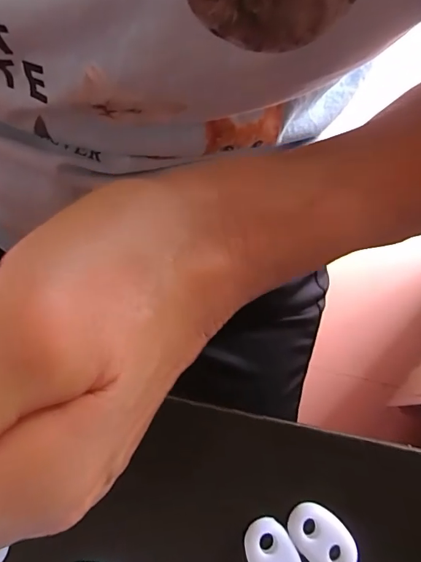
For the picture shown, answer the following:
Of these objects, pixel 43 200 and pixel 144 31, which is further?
pixel 43 200

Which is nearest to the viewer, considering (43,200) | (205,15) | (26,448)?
(26,448)

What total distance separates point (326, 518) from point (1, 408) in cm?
11.6

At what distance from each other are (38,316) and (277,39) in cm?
13.1

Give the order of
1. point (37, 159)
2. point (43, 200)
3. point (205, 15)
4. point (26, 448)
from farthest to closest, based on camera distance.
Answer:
point (43, 200) → point (37, 159) → point (205, 15) → point (26, 448)

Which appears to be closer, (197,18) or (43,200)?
(197,18)

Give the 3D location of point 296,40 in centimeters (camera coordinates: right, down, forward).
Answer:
(3.0, -8.5, 15.3)

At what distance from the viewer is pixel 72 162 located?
0.214m

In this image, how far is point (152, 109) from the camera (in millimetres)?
190

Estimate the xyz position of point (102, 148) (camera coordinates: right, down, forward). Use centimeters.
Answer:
(-5.7, -7.0, 22.1)

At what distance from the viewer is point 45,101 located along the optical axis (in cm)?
18.5

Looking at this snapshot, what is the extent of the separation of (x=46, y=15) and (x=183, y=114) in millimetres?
70

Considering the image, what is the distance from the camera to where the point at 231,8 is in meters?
0.139

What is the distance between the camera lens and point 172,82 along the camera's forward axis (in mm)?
171

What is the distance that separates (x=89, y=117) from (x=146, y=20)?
0.228ft

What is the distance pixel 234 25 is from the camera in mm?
145

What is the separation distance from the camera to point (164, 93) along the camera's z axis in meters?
0.177

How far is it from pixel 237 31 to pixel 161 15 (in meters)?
0.027

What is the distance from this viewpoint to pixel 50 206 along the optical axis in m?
0.242

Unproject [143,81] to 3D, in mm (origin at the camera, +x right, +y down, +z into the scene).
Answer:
(-28, -81, 170)

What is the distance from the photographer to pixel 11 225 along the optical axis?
0.261m

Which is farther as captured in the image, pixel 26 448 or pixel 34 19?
pixel 34 19

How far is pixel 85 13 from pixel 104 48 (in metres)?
0.014
